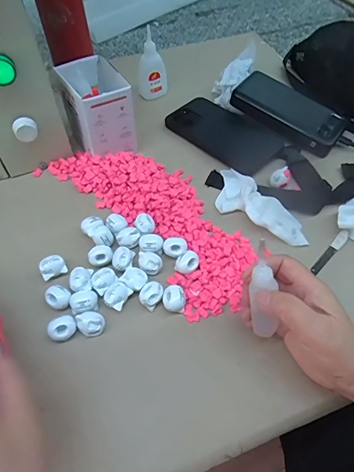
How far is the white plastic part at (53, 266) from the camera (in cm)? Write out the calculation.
Edge pixels: (39, 272), (65, 261)
True size ≈ 2.8 cm
Apparent size = √((65 - 39)² + (272 - 261)²) = 28 px
Focal length ≈ 360 px
Depth = focal length × true size / apparent size = 360 × 2.8 / 28 = 36.0 cm
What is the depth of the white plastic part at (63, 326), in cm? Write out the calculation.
Edge pixels: (47, 328), (76, 328)
True size ≈ 2.7 cm
Apparent size = 76 - 47 = 29 px
Depth = focal length × true size / apparent size = 360 × 2.7 / 29 = 33.5 cm
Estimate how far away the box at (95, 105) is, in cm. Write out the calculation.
Edge pixels: (85, 57), (114, 153)
True size ≈ 13.0 cm
Apparent size = √((114 - 85)² + (153 - 57)²) = 100 px
Depth = focal length × true size / apparent size = 360 × 13.0 / 100 = 46.8 cm
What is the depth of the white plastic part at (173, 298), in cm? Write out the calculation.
Edge pixels: (174, 284), (174, 312)
True size ≈ 2.7 cm
Apparent size = 312 - 284 = 28 px
Depth = focal length × true size / apparent size = 360 × 2.7 / 28 = 34.7 cm
